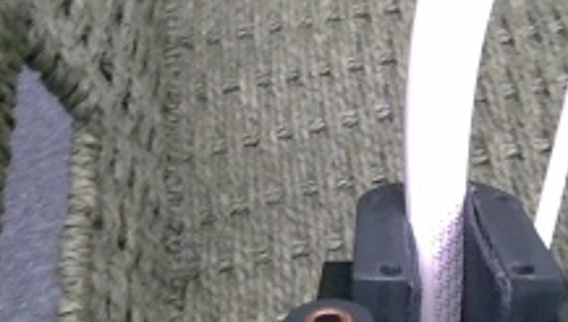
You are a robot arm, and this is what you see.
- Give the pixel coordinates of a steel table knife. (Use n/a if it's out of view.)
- n/a
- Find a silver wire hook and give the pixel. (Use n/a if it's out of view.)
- n/a
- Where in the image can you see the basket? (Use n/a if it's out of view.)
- (252, 108)
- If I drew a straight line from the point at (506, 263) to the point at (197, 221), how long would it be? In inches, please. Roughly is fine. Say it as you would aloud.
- six inches
